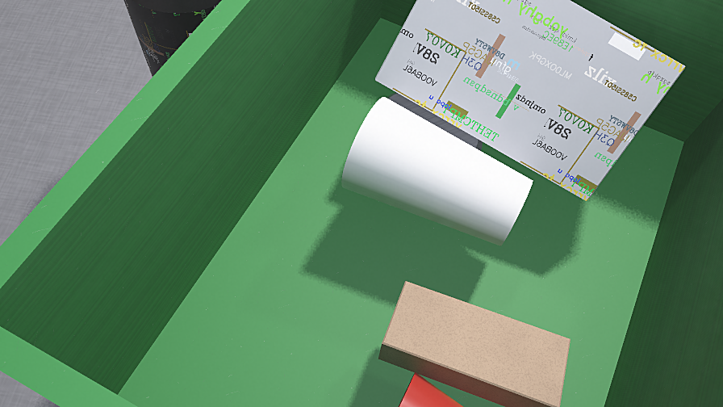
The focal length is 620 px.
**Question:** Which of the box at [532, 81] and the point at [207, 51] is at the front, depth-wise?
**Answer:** point at [207, 51]

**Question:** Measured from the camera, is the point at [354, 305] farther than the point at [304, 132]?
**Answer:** Nope

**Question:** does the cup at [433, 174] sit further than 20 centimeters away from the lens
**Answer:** Yep

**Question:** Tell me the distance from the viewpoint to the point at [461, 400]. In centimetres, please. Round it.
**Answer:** 39

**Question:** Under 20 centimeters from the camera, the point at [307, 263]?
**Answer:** Nope

